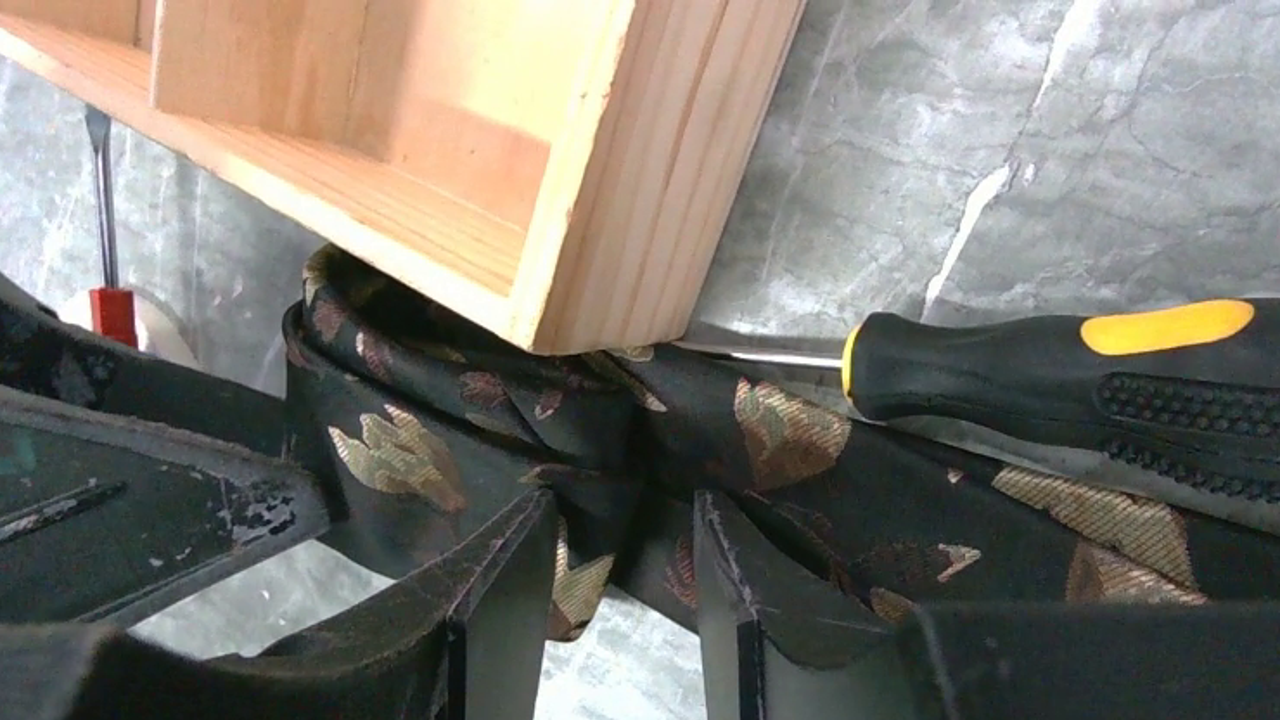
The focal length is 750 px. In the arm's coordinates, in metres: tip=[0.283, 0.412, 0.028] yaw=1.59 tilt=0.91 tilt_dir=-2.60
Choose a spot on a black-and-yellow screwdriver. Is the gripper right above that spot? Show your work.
Black-and-yellow screwdriver: pixel (1213, 390)
Going straight down, the gripper lands at: (624, 506)
Error right in the image ≈ 0.093 m
Error up in the image ≈ 0.028 m
Image right, in the arm's axes = (cos(yaw), sin(yaw)) = (cos(1.59), sin(1.59)) = (-0.019, 1.000)
Image up, in the arm's axes = (-sin(yaw), cos(yaw)) = (-1.000, -0.019)
Move = error right × image right + error up × image up = 0.093 × (-0.019, 1.000) + 0.028 × (-1.000, -0.019) = (-0.030, 0.092) m
Goal = tip + move = (0.283, 0.412) + (-0.030, 0.092) = (0.253, 0.504) m
Length of the move = √((-0.030)² + 0.092²) = 0.097 m
Lined up (within 0.02 m)? 0.097 ≥ 0.02, so no
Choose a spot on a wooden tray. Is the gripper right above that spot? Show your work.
Wooden tray: pixel (500, 139)
Going straight down, the gripper lands at: (624, 506)
Error right in the image ≈ -0.040 m
Error up in the image ≈ 0.078 m
Image right, in the arm's axes = (cos(yaw), sin(yaw)) = (cos(1.59), sin(1.59)) = (-0.019, 1.000)
Image up, in the arm's axes = (-sin(yaw), cos(yaw)) = (-1.000, -0.019)
Move = error right × image right + error up × image up = -0.040 × (-0.019, 1.000) + 0.078 × (-1.000, -0.019) = (-0.077, -0.041) m
Goal = tip + move = (0.283, 0.412) + (-0.077, -0.041) = (0.206, 0.371) m
Length of the move = √((-0.077)² + (-0.041)²) = 0.087 m
Lined up (within 0.02 m)? 0.087 ≥ 0.02, so no
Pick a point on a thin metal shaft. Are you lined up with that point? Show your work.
Thin metal shaft: pixel (108, 246)
Going straight down, the gripper lands at: (624, 506)
Error right in the image ≈ -0.226 m
Error up in the image ≈ 0.064 m
Image right, in the arm's axes = (cos(yaw), sin(yaw)) = (cos(1.59), sin(1.59)) = (-0.019, 1.000)
Image up, in the arm's axes = (-sin(yaw), cos(yaw)) = (-1.000, -0.019)
Move = error right × image right + error up × image up = -0.226 × (-0.019, 1.000) + 0.064 × (-1.000, -0.019) = (-0.060, -0.227) m
Goal = tip + move = (0.283, 0.412) + (-0.060, -0.227) = (0.223, 0.185) m
Length of the move = √((-0.060)² + (-0.227)²) = 0.235 m
Lined up (within 0.02 m)? 0.235 ≥ 0.02, so no
